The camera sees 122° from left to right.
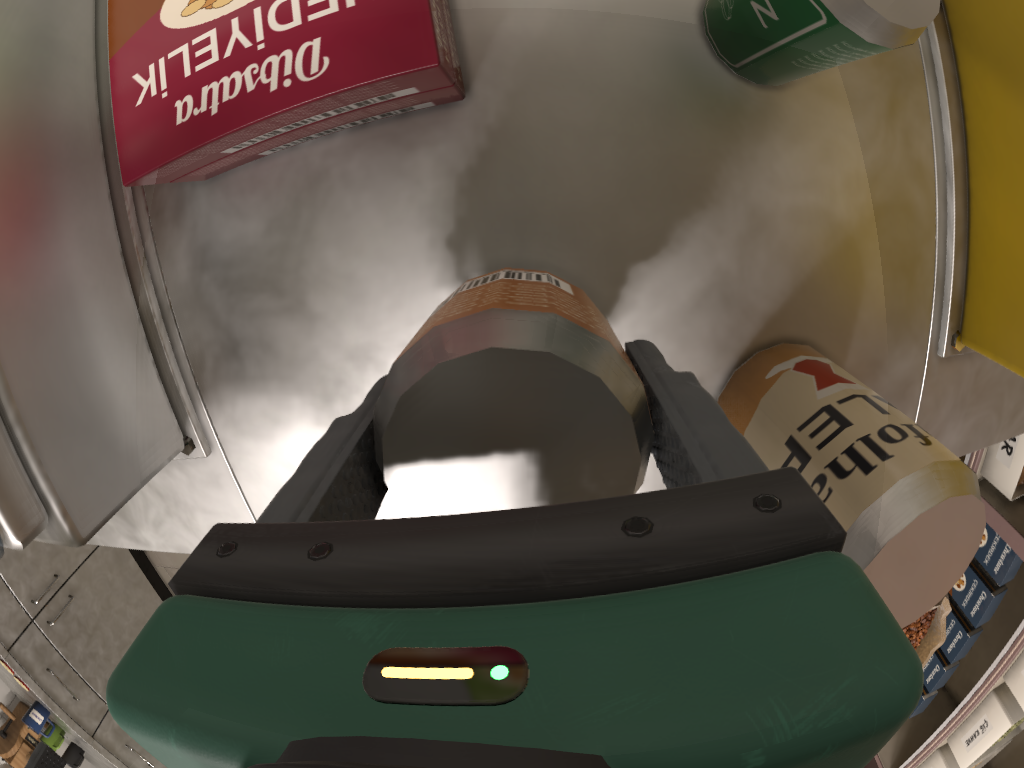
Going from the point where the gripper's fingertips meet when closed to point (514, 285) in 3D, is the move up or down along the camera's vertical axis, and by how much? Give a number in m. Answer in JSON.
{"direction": "up", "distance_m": 0.033}

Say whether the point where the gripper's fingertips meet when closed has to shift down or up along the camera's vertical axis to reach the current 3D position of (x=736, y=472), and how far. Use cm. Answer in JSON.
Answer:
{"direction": "down", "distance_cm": 1.7}

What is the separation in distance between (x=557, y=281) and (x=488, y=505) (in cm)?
9.0

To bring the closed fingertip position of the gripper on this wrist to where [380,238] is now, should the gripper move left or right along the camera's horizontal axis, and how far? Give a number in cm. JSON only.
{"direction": "left", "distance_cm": 7.1}

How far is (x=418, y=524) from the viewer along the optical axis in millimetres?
75

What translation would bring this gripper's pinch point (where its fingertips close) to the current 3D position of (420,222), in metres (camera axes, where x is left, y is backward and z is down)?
(0.049, -0.047, -0.083)

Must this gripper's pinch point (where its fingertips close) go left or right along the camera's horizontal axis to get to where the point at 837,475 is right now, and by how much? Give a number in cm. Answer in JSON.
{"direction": "right", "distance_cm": 12.1}

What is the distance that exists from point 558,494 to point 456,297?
74 millimetres

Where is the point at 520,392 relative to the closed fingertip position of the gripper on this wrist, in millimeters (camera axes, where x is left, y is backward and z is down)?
(0, 66, 2)

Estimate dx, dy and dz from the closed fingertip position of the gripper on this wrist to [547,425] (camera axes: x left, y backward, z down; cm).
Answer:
(-0.7, 6.3, 1.0)

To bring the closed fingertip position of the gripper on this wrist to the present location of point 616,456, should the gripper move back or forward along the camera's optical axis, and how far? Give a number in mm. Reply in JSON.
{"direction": "back", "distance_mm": 60}

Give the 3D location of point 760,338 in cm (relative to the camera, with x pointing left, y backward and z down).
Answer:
(-14.2, -24.8, -2.6)

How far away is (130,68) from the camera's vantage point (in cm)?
13.6

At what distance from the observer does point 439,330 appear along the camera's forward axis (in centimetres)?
12.6

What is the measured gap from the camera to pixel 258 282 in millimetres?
247

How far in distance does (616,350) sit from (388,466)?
0.072m

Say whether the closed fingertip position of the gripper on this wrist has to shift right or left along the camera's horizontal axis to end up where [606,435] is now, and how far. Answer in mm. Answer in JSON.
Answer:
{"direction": "right", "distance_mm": 23}

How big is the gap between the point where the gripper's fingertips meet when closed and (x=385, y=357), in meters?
0.107

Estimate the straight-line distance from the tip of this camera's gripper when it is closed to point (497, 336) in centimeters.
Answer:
6.8

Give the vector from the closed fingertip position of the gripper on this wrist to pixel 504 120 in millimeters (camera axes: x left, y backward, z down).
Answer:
(5, -25, -130)
